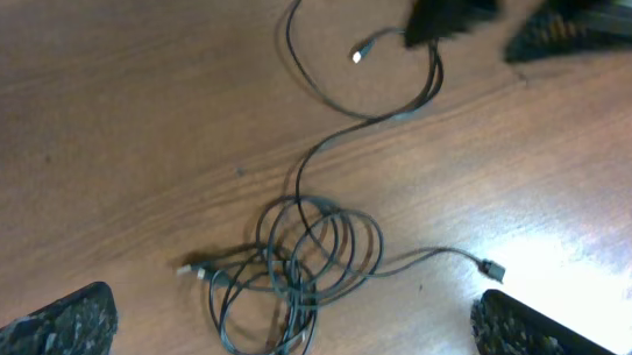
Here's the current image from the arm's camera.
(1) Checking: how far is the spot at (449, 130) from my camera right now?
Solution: 415mm
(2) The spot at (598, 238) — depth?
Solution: 425mm
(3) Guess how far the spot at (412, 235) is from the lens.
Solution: 390mm
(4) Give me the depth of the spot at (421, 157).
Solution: 405mm
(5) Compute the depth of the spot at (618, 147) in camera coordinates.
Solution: 448mm
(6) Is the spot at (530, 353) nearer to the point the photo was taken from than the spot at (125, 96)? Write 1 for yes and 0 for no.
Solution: 1
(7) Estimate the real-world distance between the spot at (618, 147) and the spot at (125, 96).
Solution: 549mm
